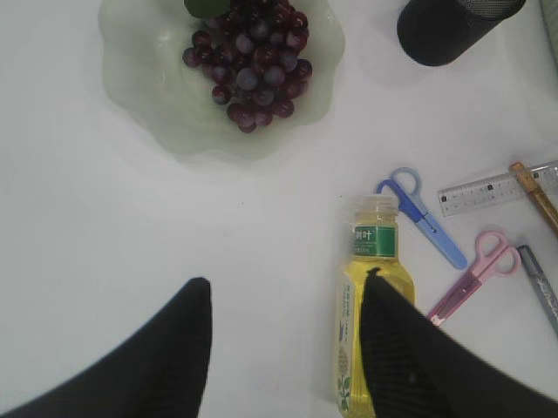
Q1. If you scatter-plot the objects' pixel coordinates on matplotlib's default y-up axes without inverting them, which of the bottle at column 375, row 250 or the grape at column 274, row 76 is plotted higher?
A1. the bottle

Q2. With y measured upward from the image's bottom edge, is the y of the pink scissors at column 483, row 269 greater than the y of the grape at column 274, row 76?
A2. no

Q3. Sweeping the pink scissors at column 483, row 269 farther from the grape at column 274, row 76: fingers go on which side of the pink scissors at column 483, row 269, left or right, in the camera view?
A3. left

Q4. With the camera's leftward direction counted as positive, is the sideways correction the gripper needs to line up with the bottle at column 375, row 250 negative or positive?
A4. negative

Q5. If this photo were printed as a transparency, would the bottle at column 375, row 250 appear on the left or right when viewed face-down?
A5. left

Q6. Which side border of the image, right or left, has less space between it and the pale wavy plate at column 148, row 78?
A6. left

